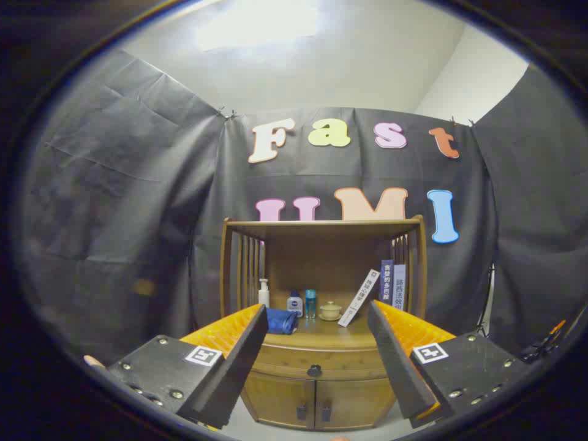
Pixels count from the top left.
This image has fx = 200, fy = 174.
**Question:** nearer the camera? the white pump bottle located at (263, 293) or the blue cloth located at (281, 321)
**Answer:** blue cloth

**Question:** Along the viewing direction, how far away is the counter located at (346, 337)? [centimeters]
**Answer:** 48.8

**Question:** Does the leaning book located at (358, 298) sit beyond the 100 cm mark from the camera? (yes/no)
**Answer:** No.

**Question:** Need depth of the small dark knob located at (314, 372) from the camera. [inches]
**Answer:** 15.2

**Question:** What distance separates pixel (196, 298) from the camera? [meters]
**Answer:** 0.808

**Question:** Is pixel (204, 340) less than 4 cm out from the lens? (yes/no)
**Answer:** No.

